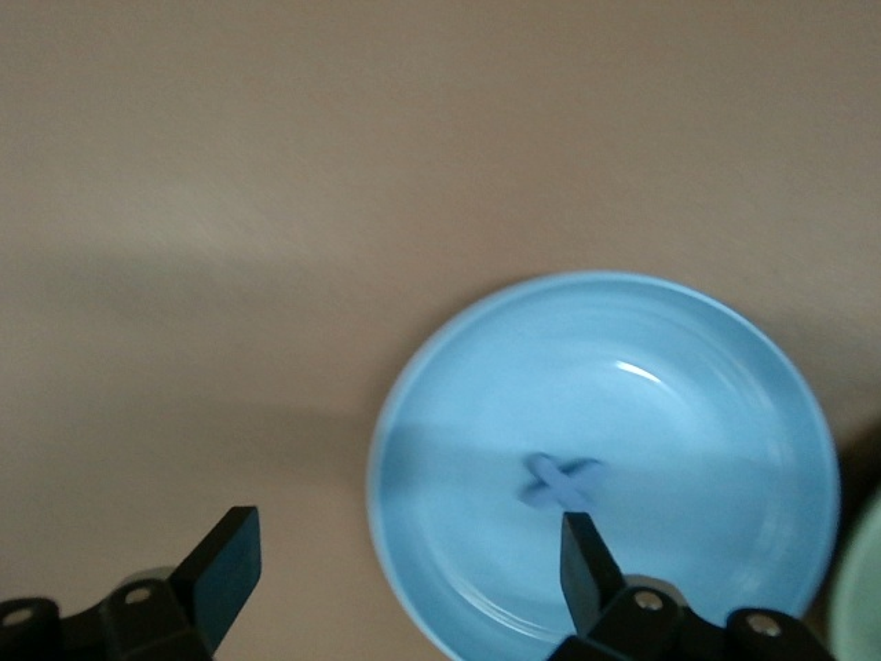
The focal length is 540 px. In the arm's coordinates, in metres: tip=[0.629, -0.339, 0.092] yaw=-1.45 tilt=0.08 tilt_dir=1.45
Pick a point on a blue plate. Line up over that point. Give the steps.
Blue plate: at (620, 398)
Going straight down, the gripper lands at: (437, 455)
Error right in the picture ≈ 0.085 m
Error up in the picture ≈ 0.026 m
Picture right, in the arm's axes = (cos(yaw), sin(yaw)) = (cos(-1.45), sin(-1.45)) = (0.121, -0.993)
Picture up, in the arm's axes = (-sin(yaw), cos(yaw)) = (0.993, 0.121)
Move = error right * picture right + error up * picture up = 0.085 * (0.121, -0.993) + 0.026 * (0.993, 0.121) = (0.036, -0.081) m
Target = tip + move = (0.629, -0.339) + (0.036, -0.081) = (0.665, -0.420) m
Distance to move = sqrt(0.036^2 + (-0.081)^2) = 0.089 m
Already lined up (within 0.02 m)? 0.089 >= 0.02, so no
